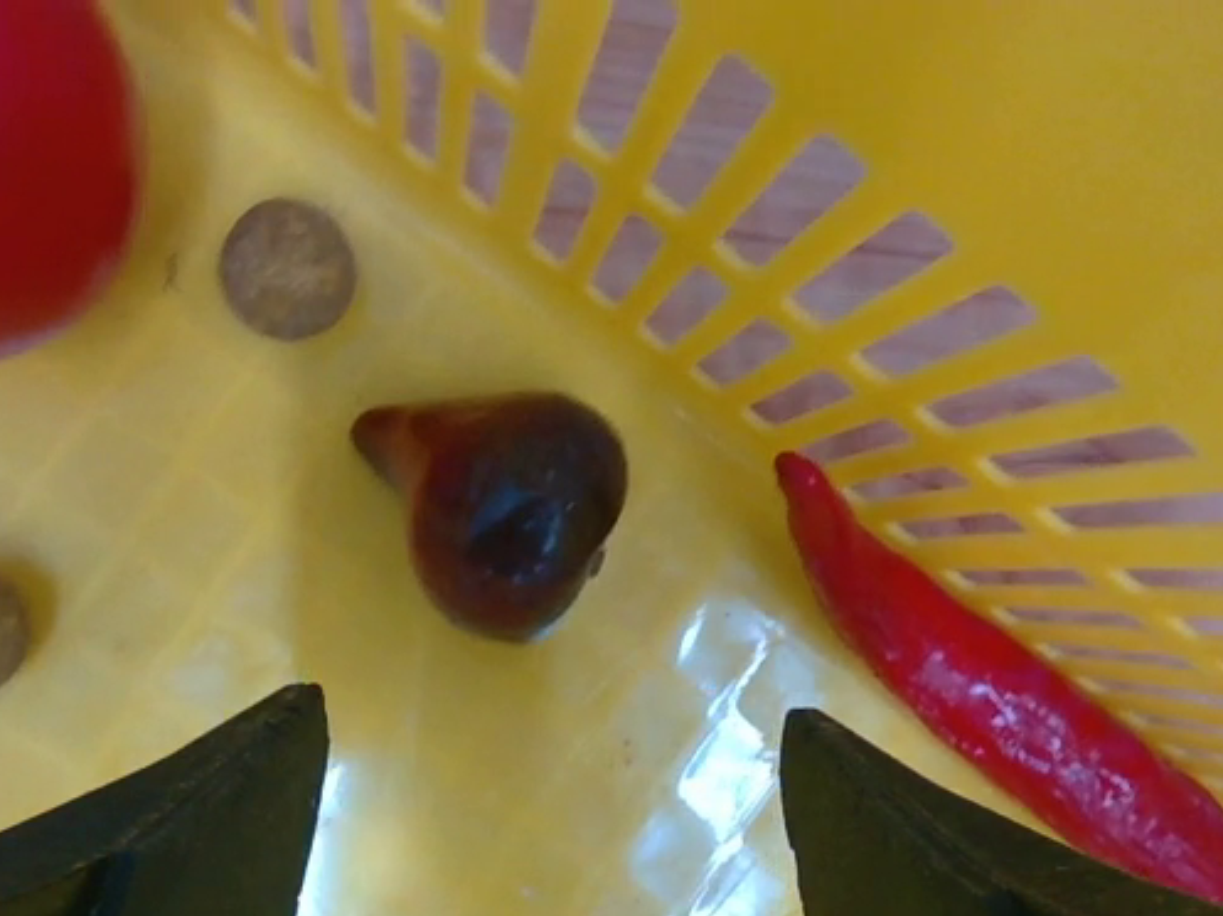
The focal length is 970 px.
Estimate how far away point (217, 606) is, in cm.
21.4
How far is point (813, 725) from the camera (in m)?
0.131
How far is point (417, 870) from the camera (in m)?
0.225
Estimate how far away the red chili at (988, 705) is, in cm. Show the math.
Actual size: about 2.8 cm
Opposite edges: (954, 747), (1033, 652)
Size in the image = sqrt((1033 - 954)^2 + (747 - 652)^2) = 124 px
Distance = focal length * actual size / size in the image = 970 * 2.8 / 124 = 21.9 cm
